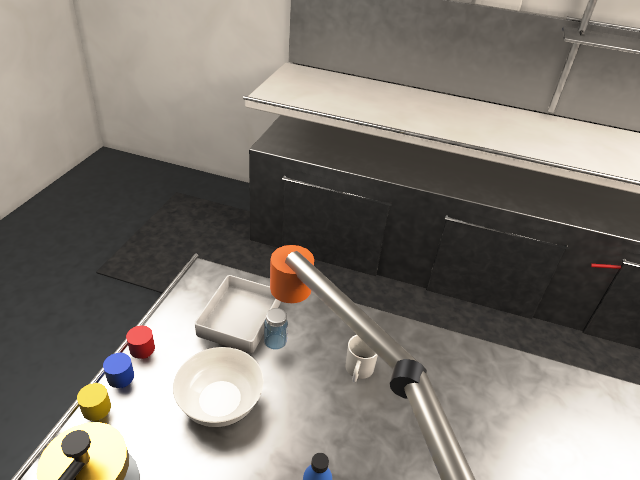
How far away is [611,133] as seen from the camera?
8.539 ft

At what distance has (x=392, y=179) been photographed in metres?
2.642

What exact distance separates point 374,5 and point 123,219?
192.7 cm

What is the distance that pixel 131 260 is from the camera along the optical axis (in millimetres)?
2943

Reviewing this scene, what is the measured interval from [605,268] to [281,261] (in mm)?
2015

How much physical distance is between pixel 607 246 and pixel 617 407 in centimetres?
124.6

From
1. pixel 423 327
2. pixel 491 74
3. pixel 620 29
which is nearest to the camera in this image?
pixel 423 327

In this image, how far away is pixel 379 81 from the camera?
2.892 metres

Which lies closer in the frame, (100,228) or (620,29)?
(620,29)

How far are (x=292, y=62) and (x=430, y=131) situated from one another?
3.298ft

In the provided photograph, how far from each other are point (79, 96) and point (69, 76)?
0.164m

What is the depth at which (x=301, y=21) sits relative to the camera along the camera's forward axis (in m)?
2.852

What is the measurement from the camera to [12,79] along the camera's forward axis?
9.778 ft

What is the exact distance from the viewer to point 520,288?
2730mm

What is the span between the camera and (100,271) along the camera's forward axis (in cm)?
285.7

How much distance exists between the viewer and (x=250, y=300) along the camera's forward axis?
1.607 meters

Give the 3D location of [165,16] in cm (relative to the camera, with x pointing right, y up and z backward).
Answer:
(-92.2, 133.3, -312.6)

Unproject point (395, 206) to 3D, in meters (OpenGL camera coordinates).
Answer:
(0.388, 0.172, -2.693)

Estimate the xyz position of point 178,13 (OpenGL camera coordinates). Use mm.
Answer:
(-834, 1335, -3088)

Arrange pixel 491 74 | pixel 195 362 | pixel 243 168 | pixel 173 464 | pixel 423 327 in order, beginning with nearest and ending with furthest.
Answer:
pixel 173 464, pixel 195 362, pixel 423 327, pixel 491 74, pixel 243 168

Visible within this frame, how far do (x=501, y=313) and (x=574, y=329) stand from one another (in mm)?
383

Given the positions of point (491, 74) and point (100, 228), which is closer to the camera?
point (491, 74)

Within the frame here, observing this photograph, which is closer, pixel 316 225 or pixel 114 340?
pixel 114 340
